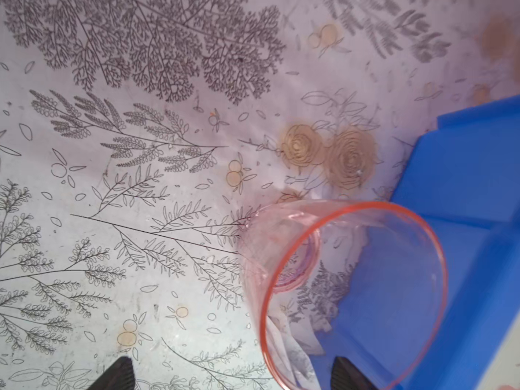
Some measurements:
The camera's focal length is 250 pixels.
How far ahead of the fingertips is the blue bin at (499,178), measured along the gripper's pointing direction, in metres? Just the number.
0.058
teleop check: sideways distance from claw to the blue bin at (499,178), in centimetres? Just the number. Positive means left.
-13.4
